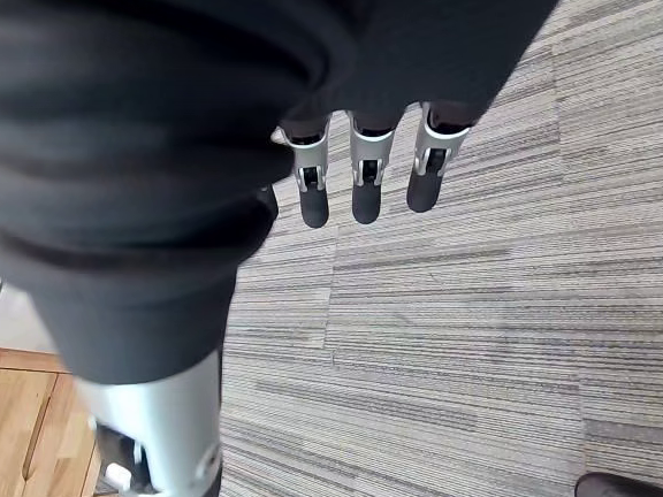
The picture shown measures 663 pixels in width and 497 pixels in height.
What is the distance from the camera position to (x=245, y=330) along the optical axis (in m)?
0.86

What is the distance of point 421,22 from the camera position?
0.214 feet

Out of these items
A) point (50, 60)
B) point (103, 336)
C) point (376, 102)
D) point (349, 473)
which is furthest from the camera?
point (349, 473)

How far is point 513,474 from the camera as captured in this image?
50.6cm

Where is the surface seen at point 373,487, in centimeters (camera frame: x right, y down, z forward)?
(7.1, 40.3, 59.6)

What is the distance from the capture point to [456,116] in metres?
0.12

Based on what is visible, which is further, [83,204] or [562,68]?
[562,68]

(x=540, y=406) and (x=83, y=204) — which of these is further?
(x=540, y=406)

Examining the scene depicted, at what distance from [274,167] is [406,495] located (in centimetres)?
66.0

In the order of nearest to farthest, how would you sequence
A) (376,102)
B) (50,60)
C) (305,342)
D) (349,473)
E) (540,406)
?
1. (50,60)
2. (376,102)
3. (540,406)
4. (349,473)
5. (305,342)

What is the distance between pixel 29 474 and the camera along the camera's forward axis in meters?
0.76

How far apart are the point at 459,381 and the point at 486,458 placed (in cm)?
11.0

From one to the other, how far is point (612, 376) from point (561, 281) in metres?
0.14

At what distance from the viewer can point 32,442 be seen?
78.8 centimetres

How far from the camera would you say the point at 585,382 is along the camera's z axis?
0.50m

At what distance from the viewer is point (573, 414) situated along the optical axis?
0.49m

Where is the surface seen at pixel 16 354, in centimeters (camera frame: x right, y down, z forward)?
(-79.0, 26.6, 84.1)

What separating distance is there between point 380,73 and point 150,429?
87 millimetres

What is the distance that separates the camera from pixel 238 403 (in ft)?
2.64

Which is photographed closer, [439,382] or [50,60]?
[50,60]

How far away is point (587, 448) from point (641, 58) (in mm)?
563

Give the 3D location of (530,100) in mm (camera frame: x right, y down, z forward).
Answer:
(329, -245, 655)

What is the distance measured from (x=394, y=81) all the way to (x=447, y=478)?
2.048ft
